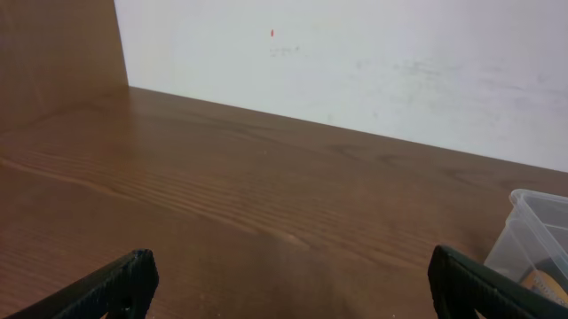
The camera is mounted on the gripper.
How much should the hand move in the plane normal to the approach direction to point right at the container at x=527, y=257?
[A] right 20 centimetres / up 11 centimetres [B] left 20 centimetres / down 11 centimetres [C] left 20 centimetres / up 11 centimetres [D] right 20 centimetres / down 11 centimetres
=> [D]
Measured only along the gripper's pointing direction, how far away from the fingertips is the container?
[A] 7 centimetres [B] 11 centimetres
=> [B]
